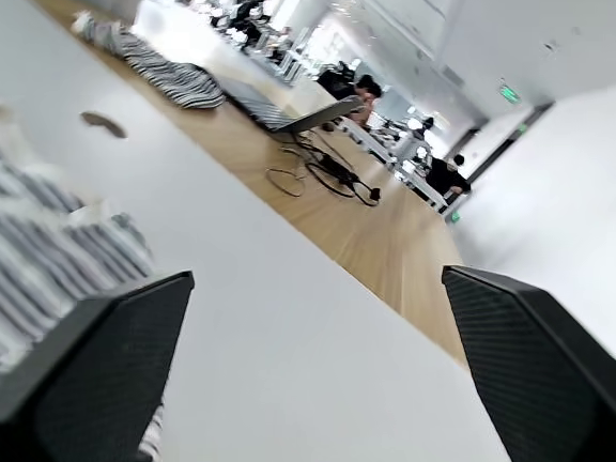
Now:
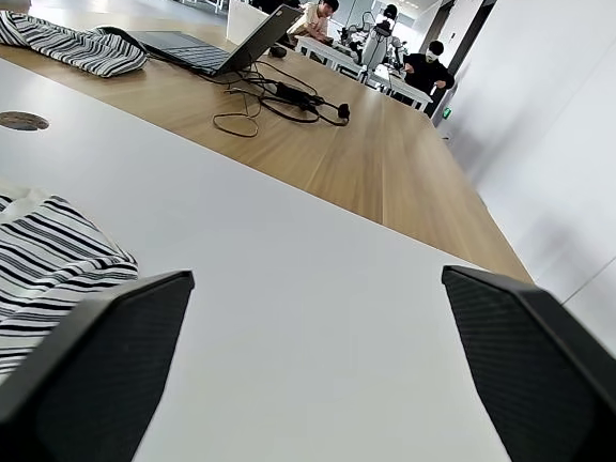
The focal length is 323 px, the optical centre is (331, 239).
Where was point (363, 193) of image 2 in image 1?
[385, 277]
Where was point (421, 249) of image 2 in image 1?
[436, 355]
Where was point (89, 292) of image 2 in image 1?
hidden
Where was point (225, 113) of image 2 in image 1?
[277, 169]
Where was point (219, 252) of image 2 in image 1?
[256, 308]
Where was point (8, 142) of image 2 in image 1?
[89, 142]
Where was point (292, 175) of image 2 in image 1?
[326, 244]
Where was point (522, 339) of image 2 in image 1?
on the gripper
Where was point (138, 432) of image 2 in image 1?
on the gripper
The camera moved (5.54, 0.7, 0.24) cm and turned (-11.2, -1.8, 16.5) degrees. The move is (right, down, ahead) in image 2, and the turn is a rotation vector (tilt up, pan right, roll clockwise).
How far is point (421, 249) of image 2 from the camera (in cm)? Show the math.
Match in image 1: (436, 355)
Lens distortion: small
Without the rotation = (436, 355) rotated by (11.2, 1.8, -16.5) degrees = (462, 255)
Shift in x = 462 − 421 = 41 px
Pixels from centre = 462 − 331 = 131 px
Depth = (focal length × move right − pixels from centre × move ahead) / shift = (323 × 5.54 − 131 × 0.24) / 41 = (1789.42 − 31.44) / 41 = 1757.98 / 41 = 42.9 cm
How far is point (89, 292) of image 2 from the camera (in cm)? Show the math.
Match in image 1: hidden, so can't triangulate
Estimated depth ≈ 22.1 cm
